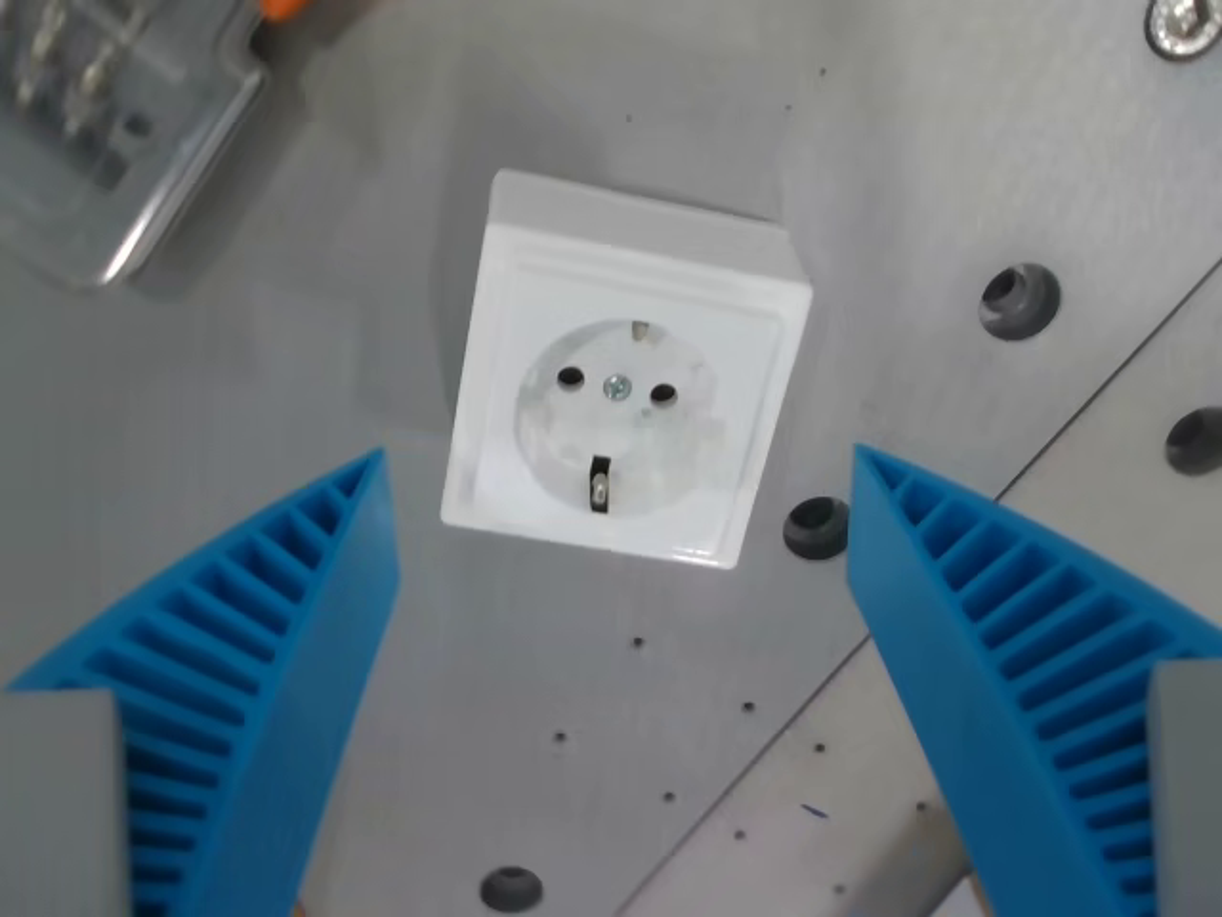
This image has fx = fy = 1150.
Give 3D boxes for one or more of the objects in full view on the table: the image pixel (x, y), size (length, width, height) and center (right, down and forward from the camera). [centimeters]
- white power socket: [629, 362], [6.1, 5.9, 5.1], [0.1, -2.0, 23.6] cm

